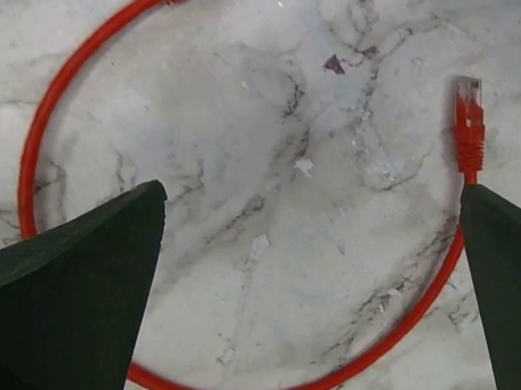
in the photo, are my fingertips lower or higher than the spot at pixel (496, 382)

higher

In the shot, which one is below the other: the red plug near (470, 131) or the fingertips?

the fingertips

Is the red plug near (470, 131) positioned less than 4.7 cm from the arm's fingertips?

nope

